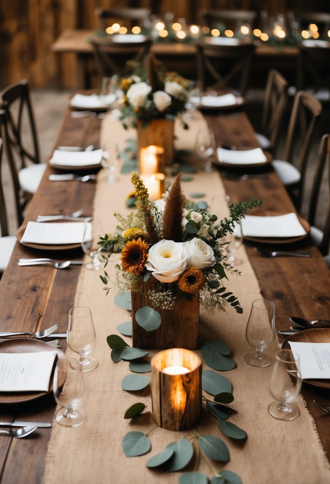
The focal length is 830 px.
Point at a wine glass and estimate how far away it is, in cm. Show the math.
Location: (69, 392)
Opposite edges: (67, 356), (71, 426)
Size in pixels = sqrt((71 - 67)**2 + (426 - 356)**2) = 70 px
Real size ~ 13.1 cm
Distance from the camera = focal length * real size / size in pixels = 830 * 13.1 / 70 = 155.3 cm
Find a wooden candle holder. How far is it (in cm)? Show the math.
Location: (176, 389)
Opposite edges: (176, 429), (177, 348)
Size in pixels = sqrt((177 - 176)**2 + (429 - 348)**2) = 81 px
Real size ~ 15.1 cm
Distance from the camera = focal length * real size / size in pixels = 830 * 15.1 / 81 = 154.7 cm
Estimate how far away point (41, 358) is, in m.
1.712
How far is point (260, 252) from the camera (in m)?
2.187
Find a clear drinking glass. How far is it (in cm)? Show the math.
Location: (285, 385)
Opposite edges: (283, 419), (287, 349)
Size in pixels = sqrt((287 - 283)**2 + (419 - 349)**2) = 70 px
Real size ~ 13.2 cm
Distance from the camera = focal length * real size / size in pixels = 830 * 13.2 / 70 = 156.5 cm
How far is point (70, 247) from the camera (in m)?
2.142
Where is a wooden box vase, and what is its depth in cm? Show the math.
Location: (170, 324)
Opposite edges: (131, 311), (197, 333)
Size in pixels = sqrt((197 - 131)**2 + (333 - 311)**2) = 70 px
Real size ~ 14.6 cm
Distance from the camera = focal length * real size / size in pixels = 830 * 14.6 / 70 = 173.1 cm
